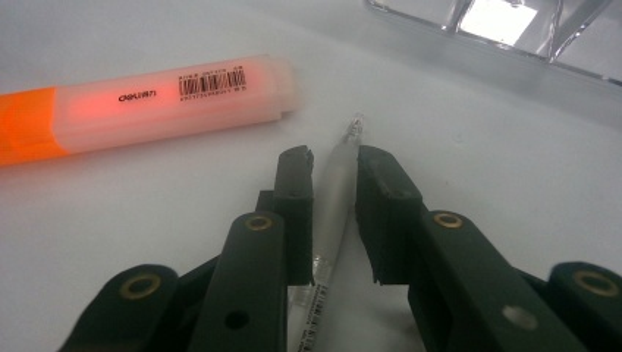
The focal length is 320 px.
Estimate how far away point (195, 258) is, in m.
0.103
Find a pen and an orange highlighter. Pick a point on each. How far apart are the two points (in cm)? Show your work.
Pen: at (335, 188), depth ≈ 9.4 cm
Orange highlighter: at (68, 121), depth ≈ 10.5 cm
Difference across the image ≈ 9.0 cm
Depth difference = 10.5 − 9.4 = 1.1 cm
Distance = √(difference across the image² + depth difference²) = √(9.0² + 1.1²) = 9.1 cm
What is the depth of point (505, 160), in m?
0.117
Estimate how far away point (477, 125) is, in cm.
12.3
